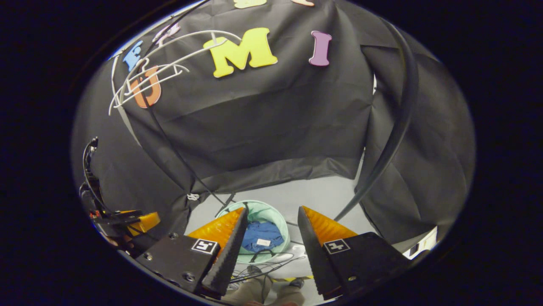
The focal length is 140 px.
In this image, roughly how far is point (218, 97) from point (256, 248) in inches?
39.87

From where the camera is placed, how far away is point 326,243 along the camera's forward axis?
68 millimetres

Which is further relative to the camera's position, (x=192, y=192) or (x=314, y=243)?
(x=192, y=192)

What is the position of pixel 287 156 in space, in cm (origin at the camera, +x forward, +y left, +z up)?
(115.7, -13.6, 0.1)

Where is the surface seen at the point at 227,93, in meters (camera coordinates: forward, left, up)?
(0.656, 0.247, 0.395)

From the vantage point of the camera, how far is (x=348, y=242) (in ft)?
0.21

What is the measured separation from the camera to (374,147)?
703mm

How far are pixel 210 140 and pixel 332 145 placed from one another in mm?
939

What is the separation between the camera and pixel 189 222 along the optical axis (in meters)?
0.92

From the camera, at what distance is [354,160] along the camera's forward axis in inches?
40.17

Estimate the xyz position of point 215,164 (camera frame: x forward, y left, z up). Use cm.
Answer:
(107.3, 47.3, -7.6)

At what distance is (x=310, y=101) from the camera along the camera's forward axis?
769 millimetres

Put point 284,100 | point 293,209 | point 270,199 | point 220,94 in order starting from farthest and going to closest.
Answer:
point 270,199 → point 293,209 → point 284,100 → point 220,94

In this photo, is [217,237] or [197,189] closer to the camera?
[217,237]

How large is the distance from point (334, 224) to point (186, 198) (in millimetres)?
1355

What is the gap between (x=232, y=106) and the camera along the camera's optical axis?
0.72 m

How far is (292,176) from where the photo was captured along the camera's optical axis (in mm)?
1273

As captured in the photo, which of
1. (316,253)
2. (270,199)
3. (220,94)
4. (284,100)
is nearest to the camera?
(316,253)

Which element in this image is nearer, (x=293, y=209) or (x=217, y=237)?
(x=217, y=237)

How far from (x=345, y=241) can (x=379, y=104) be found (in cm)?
91.5

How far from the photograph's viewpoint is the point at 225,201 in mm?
1166

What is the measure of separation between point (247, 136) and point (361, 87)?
88.1 centimetres

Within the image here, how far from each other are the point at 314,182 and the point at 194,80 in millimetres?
1303
